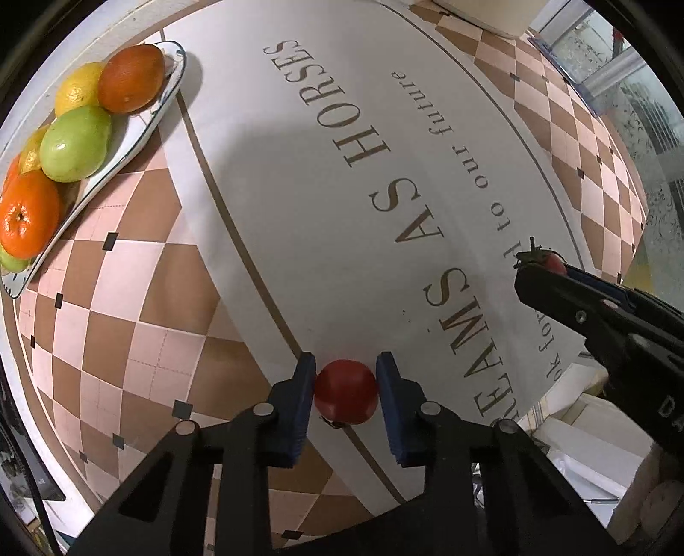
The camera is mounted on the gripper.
What distance separates the red tomato at pixel (346,397) from the lettered white mat at pixel (299,180) in mm?
=> approx. 114 millimeters
Need the closer of pixel (489,97) and pixel (285,496) to the camera.
=> pixel (285,496)
Between the red tomato at pixel (346,397) and the lettered white mat at pixel (299,180), what's closest to the camera?
=> the red tomato
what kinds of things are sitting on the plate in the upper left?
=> the plate has orange fruits, a green apple-like fruit and some yellow fruits on it.
What's the distance from my viewpoint to pixel (483,412) in mm?
=> approx. 141 millimeters
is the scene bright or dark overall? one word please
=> bright
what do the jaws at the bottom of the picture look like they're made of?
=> they look like black plastic held together with metal screws.
